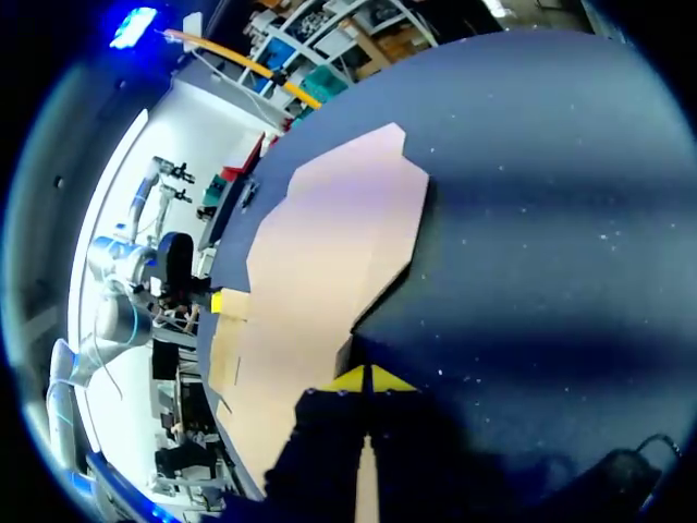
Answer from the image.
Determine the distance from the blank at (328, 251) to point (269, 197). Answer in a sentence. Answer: In the real scene, the blank at (328, 251) and point (269, 197) are separated by 26.5 centimeters, point to point.
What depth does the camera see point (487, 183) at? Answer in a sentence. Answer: The depth at point (487, 183) is 10.6 centimeters.
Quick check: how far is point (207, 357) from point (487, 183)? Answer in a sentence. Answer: Point (207, 357) and point (487, 183) are 55.6 centimeters apart.
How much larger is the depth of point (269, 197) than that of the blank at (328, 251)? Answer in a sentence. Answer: How much farther point (269, 197) is than the blank at (328, 251) from the camera: 18.6 centimeters.
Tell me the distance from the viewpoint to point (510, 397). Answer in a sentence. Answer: From the lens, point (510, 397) is about 7.1 centimeters away.
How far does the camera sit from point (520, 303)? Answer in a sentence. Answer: Along the camera's viewing axis, point (520, 303) is 8.1 centimeters out.
